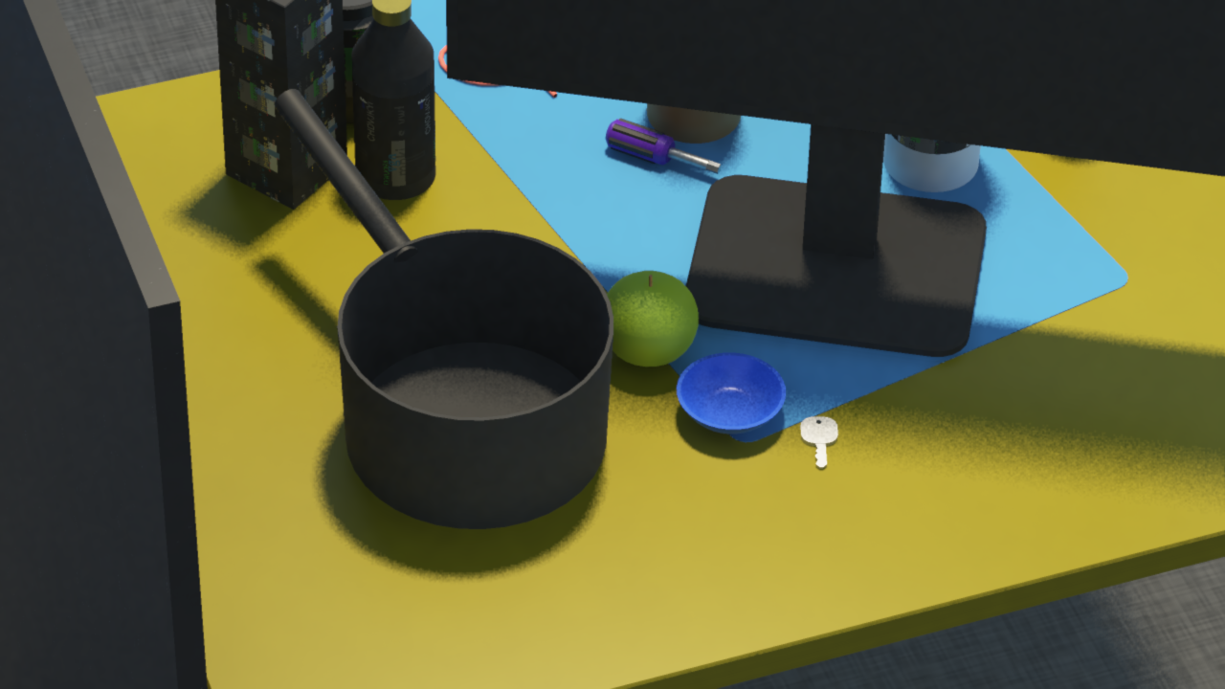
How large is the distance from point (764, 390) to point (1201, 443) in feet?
1.074

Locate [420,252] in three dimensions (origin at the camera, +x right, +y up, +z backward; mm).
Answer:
(-142, 68, -3217)

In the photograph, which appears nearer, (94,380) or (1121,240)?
(94,380)

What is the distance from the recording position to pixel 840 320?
3307 mm

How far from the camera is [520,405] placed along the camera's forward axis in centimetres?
324.4

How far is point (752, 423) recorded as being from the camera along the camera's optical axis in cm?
323.3

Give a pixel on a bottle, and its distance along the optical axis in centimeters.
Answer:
[394,103], 334.1 centimeters

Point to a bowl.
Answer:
[731,392]

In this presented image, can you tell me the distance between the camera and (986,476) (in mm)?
3206

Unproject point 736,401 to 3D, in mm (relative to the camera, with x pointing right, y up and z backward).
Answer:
(93, -43, -3250)

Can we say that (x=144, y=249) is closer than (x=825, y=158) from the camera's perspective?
Yes

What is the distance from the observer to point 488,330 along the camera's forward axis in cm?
328.3

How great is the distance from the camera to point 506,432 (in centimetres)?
308.8

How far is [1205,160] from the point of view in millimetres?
3217

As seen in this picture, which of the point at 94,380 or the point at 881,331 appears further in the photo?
the point at 881,331

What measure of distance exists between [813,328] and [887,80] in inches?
8.15

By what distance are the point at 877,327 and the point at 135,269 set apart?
2.663 feet

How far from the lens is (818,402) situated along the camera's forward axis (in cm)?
325.7

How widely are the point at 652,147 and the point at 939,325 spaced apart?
288 mm
